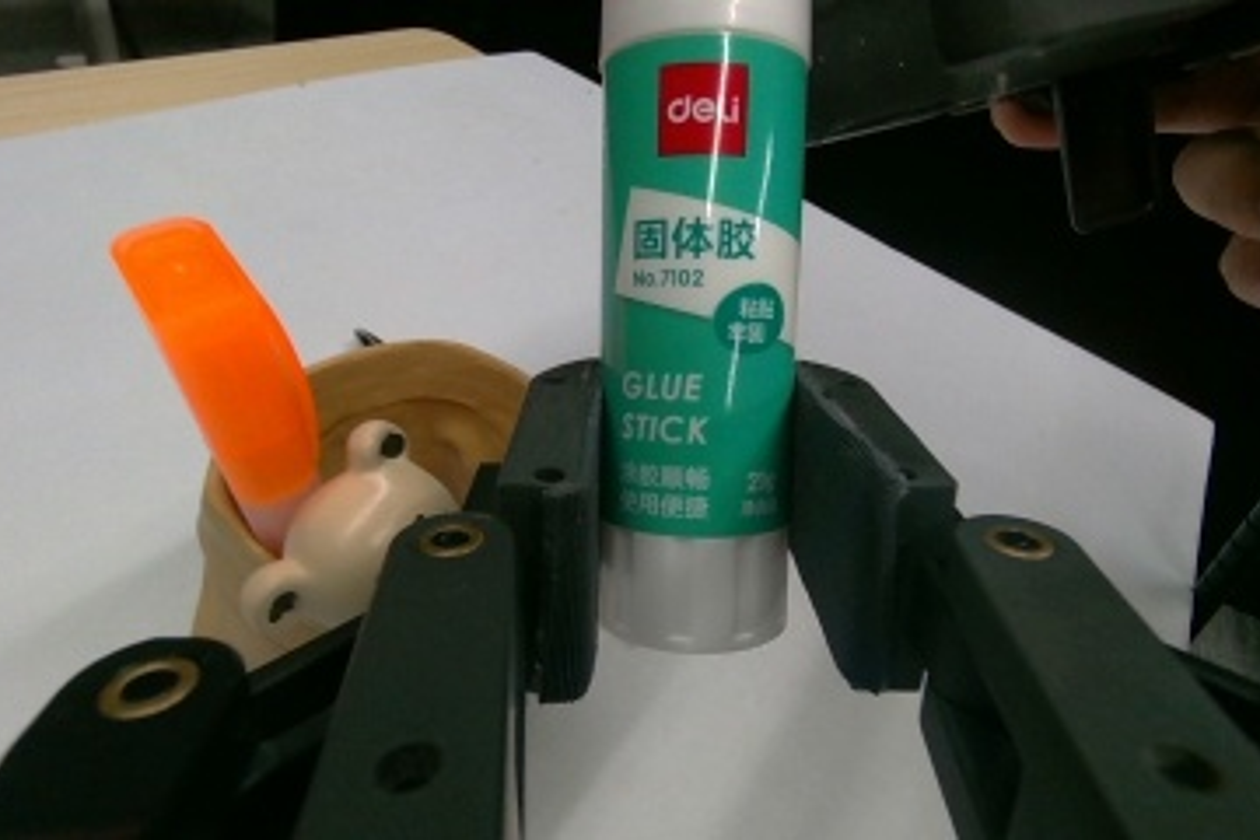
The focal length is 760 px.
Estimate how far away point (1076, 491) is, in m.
0.342
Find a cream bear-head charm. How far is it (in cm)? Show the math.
Position in the image: (316, 586)
Edge pixels: (262, 627), (411, 460)
Apparent size = sqrt((411 - 262)^2 + (627 - 460)^2) = 224 px
True size: about 3.2 cm
Distance from the camera = focal length * true size / apparent size = 760 * 3.2 / 224 = 10.9 cm
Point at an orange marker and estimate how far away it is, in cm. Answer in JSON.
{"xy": [208, 313], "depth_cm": 9.9}
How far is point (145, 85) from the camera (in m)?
0.414
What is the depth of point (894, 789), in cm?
21.6
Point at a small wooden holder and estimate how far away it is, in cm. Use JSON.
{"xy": [428, 386], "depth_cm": 18.8}
